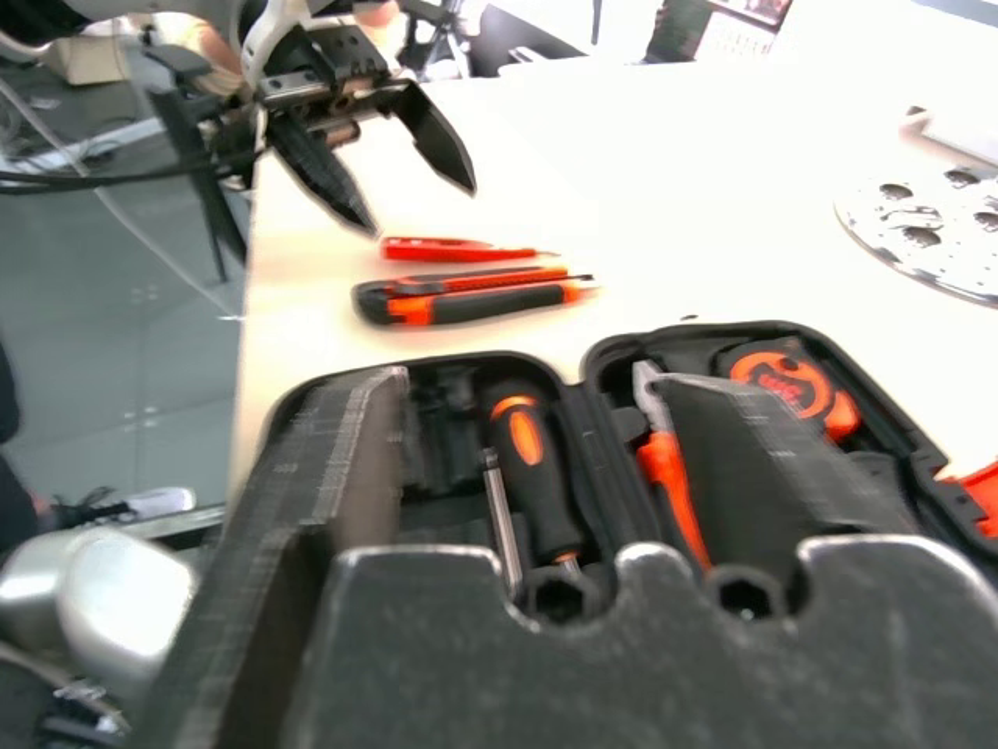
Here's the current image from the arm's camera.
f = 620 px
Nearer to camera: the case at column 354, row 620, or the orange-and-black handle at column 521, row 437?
The case is closer to the camera.

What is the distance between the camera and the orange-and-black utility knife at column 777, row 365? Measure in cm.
Maybe 30.5 centimetres.

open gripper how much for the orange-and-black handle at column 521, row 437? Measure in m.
About 0.025 metres across.

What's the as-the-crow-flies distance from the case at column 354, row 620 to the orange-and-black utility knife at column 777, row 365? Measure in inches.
They're about 11.5 inches apart.

